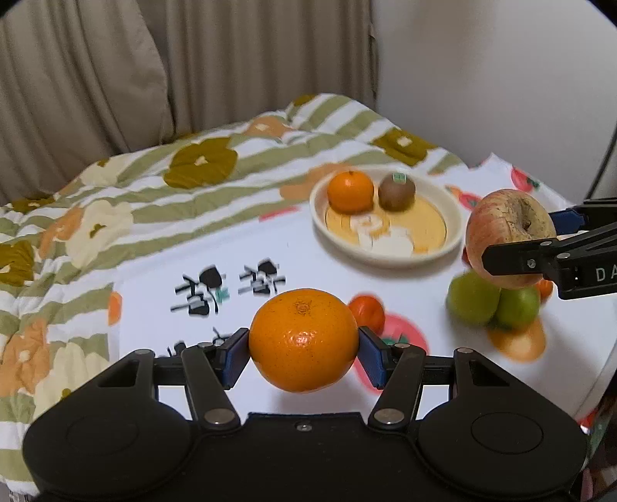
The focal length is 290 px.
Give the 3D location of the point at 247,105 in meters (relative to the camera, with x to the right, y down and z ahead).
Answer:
(-0.265, -0.760, 1.170)

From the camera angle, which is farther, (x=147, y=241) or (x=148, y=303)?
(x=147, y=241)

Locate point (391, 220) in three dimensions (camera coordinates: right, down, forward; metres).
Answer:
(0.113, -0.063, 0.359)

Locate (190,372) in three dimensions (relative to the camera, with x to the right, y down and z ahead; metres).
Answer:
(-0.037, 0.034, 0.085)

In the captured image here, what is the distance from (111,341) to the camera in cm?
25.5

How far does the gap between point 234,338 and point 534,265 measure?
0.157m

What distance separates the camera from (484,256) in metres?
0.151

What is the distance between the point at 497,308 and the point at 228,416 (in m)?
0.273

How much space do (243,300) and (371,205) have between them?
0.706 ft

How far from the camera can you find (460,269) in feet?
1.001

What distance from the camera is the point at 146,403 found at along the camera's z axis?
0.061 m

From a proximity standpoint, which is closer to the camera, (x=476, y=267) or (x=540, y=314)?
(x=476, y=267)

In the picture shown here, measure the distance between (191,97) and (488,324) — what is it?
1305mm

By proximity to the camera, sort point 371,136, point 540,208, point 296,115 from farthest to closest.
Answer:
point 296,115 > point 371,136 > point 540,208

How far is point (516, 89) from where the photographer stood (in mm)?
606

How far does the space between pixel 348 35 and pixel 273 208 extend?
1109mm

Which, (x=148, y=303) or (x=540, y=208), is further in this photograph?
(x=148, y=303)

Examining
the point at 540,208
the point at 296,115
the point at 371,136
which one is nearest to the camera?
the point at 540,208

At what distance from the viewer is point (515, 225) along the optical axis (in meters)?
0.141

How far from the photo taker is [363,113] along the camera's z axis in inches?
39.12

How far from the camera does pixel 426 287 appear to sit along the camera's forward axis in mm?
291

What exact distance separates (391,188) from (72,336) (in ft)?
2.286

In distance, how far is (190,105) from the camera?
1040 millimetres
